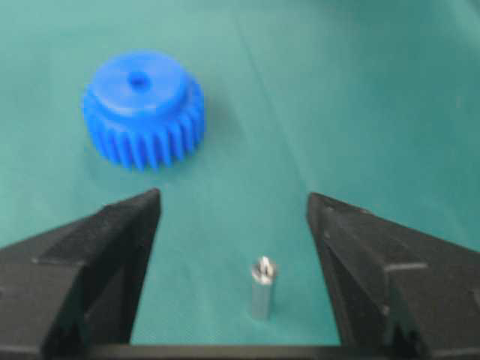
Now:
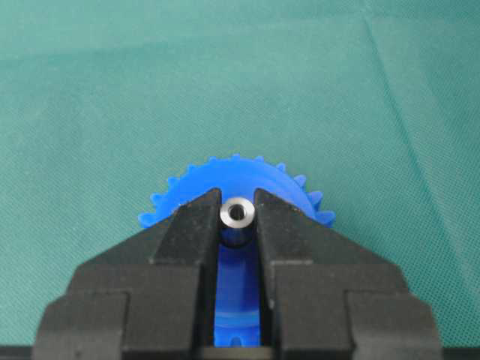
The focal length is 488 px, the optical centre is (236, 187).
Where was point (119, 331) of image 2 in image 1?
on the gripper
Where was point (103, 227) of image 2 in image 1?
[65, 111]
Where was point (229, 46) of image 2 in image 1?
[147, 21]
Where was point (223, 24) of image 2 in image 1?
[144, 10]
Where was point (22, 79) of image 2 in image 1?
[13, 41]
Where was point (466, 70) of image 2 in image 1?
[292, 28]
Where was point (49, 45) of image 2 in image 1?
[30, 24]
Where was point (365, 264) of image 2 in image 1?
on the gripper
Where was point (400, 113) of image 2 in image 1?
[250, 50]
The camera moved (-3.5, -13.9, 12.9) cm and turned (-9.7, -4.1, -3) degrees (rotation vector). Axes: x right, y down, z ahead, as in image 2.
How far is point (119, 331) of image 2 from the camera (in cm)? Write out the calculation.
In image 1: it moves with the camera, so can't triangulate
Estimated depth ≈ 7.8 cm
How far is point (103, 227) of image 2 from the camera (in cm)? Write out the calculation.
In image 1: (65, 111)
Lens distortion: small
With the camera's turn undone = (65, 111) rotated by (9.7, 4.1, 3) degrees = (103, 18)
Disparity in y = 18 - 227 = -209 px
Pixels from centre = 18 - 187 = -169 px
Depth = (focal length × move down - pixels from centre × move ahead) / disparity = (488 × (-13.9) - (-169) × 12.9) / (-209) = (-6783.2 - (-2180.1)) / (-209) = -4603.1 / (-209) = 22.0 cm
